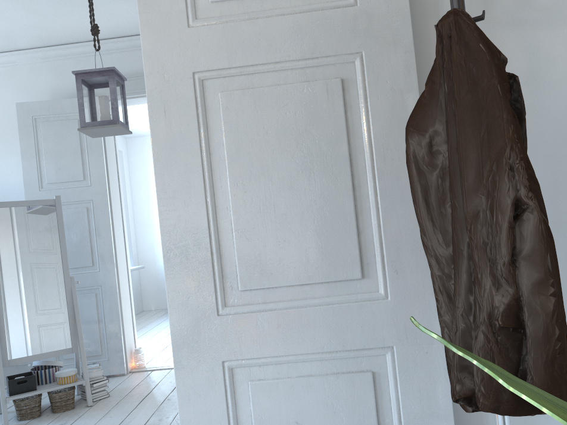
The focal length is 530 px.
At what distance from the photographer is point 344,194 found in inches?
50.7

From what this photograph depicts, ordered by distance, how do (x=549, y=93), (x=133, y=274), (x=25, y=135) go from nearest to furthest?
(x=549, y=93), (x=25, y=135), (x=133, y=274)

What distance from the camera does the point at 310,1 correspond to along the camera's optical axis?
131 centimetres

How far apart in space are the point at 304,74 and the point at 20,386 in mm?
3150

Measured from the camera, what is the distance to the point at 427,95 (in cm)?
98

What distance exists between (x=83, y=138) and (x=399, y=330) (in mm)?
3799

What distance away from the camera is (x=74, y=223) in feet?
14.3

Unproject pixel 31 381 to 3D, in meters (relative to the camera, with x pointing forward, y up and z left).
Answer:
(3.47, -1.13, 1.68)

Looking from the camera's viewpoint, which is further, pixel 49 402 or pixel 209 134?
pixel 49 402

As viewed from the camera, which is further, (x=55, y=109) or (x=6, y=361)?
(x=55, y=109)

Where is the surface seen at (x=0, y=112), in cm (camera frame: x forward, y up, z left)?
(455, 86, 244)

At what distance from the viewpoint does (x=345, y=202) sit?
129 cm

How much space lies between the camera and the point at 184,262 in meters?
1.30

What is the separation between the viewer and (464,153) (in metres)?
0.91

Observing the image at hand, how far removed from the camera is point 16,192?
4.53 m

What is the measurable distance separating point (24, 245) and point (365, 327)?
3.12 meters

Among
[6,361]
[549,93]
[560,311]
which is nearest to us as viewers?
[560,311]

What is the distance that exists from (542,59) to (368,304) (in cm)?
77

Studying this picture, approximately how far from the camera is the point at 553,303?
2.76 feet

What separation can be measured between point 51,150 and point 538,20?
3950mm

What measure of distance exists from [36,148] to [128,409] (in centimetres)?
228

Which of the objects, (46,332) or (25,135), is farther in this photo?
(25,135)

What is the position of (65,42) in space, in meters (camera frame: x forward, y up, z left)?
(4.40, 1.41, 1.82)
